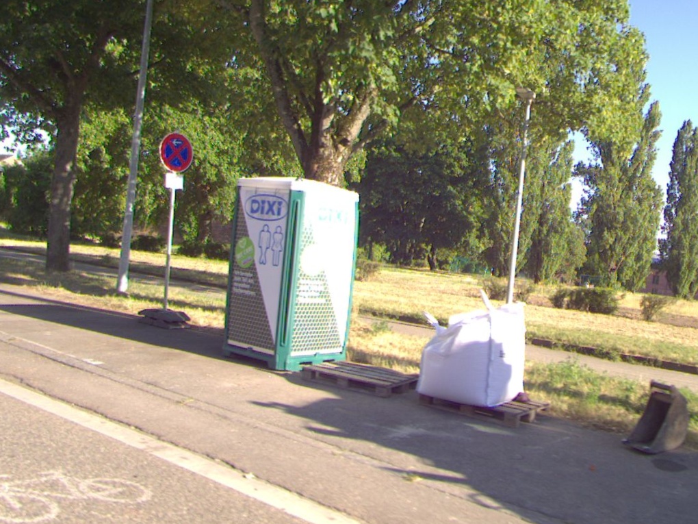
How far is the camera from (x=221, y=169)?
29.5 metres

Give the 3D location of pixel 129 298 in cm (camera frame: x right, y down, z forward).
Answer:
(-402, 67, 1370)

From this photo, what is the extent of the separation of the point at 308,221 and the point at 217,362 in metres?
2.05

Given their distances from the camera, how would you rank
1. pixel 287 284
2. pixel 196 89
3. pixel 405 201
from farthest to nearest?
pixel 405 201
pixel 196 89
pixel 287 284

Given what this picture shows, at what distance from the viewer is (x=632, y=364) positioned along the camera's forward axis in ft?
35.9

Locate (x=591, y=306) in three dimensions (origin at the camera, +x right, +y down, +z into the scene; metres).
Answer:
(6.98, 1.24, 18.64)

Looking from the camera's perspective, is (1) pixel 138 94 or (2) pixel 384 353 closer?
(2) pixel 384 353

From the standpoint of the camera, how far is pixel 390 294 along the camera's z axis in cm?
1968

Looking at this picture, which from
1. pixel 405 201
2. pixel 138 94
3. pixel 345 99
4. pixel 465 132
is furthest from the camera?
pixel 405 201

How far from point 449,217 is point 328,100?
167ft

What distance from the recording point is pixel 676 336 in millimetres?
14047

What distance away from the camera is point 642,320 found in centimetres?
1749

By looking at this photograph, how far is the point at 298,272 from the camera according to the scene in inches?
331

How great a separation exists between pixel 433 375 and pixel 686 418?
2557 millimetres

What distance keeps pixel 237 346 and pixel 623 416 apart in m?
4.78

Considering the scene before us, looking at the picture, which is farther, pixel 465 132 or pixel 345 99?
pixel 465 132

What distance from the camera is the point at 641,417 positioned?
6.82 m

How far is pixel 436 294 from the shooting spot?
21413mm

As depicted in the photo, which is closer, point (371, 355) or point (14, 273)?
point (371, 355)

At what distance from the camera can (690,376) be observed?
400 inches

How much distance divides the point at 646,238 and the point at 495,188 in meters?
30.9

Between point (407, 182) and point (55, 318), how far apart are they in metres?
49.8

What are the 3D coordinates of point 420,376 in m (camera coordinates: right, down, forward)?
(0.77, 1.17, 7.13)
